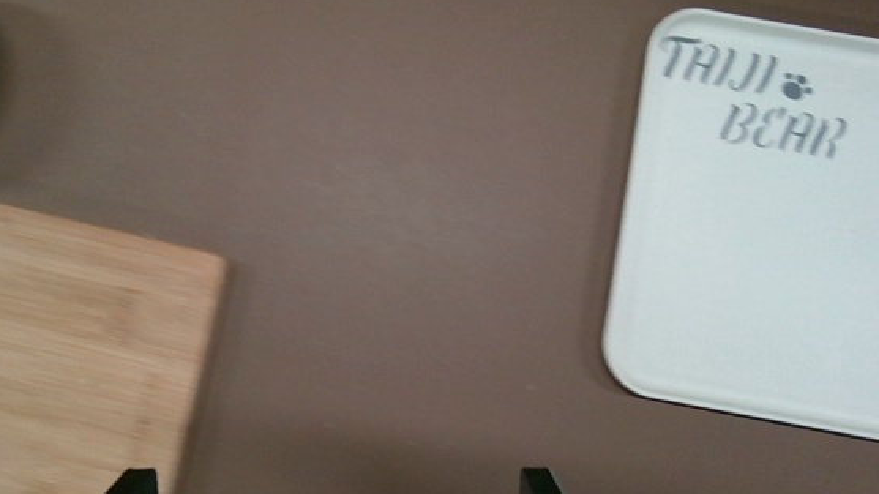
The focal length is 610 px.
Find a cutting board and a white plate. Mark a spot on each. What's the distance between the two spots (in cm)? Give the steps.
Cutting board: at (38, 341), depth ~ 39.8 cm
White plate: at (744, 302), depth ~ 40.6 cm
Offset across the image ~ 46.7 cm
Depth offset = 40.6 - 39.8 = 0.8 cm
Straight-line distance = sqrt(offset across the image**2 + depth offset**2) = sqrt(46.7**2 + 0.8**2) = 46.7 cm
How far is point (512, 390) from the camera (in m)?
0.404
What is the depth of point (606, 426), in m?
0.401
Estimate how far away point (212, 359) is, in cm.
40.7
